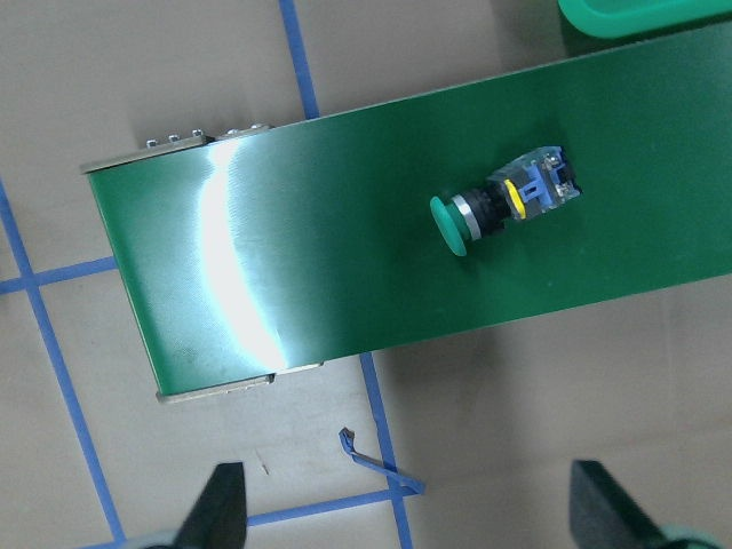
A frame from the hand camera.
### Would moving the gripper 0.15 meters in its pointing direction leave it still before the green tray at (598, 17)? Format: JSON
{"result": true}

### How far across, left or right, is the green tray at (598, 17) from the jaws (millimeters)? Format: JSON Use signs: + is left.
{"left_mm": -137}

